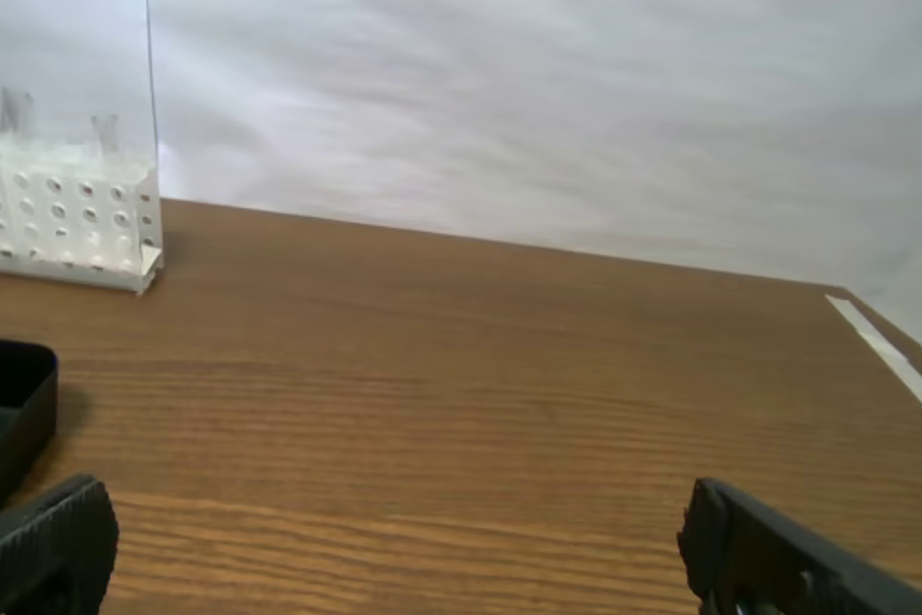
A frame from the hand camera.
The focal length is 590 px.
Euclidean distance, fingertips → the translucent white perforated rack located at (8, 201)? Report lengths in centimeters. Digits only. 43.2
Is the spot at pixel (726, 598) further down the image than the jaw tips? yes
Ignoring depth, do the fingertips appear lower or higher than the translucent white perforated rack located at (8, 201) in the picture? lower
